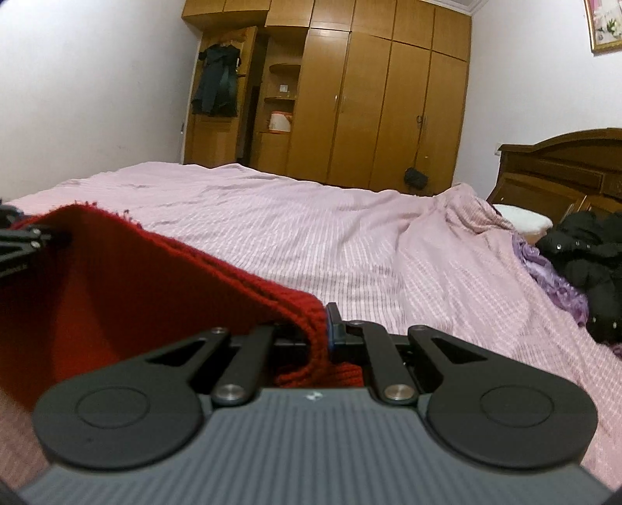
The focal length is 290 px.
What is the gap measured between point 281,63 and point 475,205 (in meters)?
2.63

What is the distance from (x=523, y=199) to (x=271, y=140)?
2.28m

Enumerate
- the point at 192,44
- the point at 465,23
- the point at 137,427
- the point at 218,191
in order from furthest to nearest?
the point at 192,44, the point at 465,23, the point at 218,191, the point at 137,427

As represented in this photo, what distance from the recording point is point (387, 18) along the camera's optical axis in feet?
6.92

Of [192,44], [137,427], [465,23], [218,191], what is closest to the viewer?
[137,427]

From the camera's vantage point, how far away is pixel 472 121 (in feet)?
7.12

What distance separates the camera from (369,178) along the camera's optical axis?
2.62 metres

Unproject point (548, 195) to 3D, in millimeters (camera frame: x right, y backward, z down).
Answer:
(1099, -1032, -220)

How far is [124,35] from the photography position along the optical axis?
1.61 metres

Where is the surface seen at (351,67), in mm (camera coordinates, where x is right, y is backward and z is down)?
(327, -2310, -1607)

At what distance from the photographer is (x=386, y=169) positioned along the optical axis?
2.58 m

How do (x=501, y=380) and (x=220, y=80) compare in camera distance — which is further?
(x=220, y=80)

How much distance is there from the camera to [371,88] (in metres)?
2.36

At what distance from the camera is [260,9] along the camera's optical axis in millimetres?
2189

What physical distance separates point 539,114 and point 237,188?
1743 mm

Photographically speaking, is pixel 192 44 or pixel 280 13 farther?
pixel 192 44

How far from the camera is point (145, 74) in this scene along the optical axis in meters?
2.12

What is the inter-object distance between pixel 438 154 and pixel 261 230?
2.40 metres

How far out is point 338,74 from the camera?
2345 mm

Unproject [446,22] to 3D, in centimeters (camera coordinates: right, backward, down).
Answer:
(129.5, -204.6, -219.6)

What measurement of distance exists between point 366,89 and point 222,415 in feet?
9.08

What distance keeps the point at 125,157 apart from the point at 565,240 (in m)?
3.03

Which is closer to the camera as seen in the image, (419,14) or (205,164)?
(419,14)
